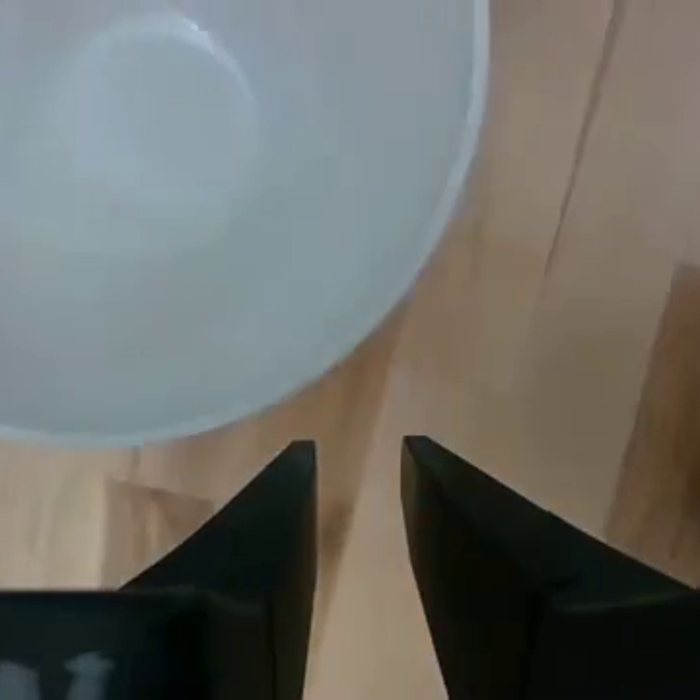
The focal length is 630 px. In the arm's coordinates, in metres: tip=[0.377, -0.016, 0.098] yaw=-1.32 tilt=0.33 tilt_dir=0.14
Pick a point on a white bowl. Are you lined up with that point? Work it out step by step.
White bowl: pixel (82, 207)
Spot straight below the gripper: (317, 406)
Gap right in the image ≈ -0.075 m
Gap up in the image ≈ 0.066 m
Image right, in the arm's axes = (cos(yaw), sin(yaw)) = (cos(-1.32), sin(-1.32)) = (0.248, -0.969)
Image up, in the arm's axes = (-sin(yaw), cos(yaw)) = (0.969, 0.248)
Move = gap right × image right + gap up × image up = -0.075 × (0.248, -0.969) + 0.066 × (0.969, 0.248) = (0.045, 0.089) m
Target = tip + move = (0.377, -0.016) + (0.045, 0.089) = (0.422, 0.073) m
Distance to move = √(0.045² + 0.089²) = 0.100 m
Lined up (within 0.02 m)? 0.100 ≥ 0.02, so no
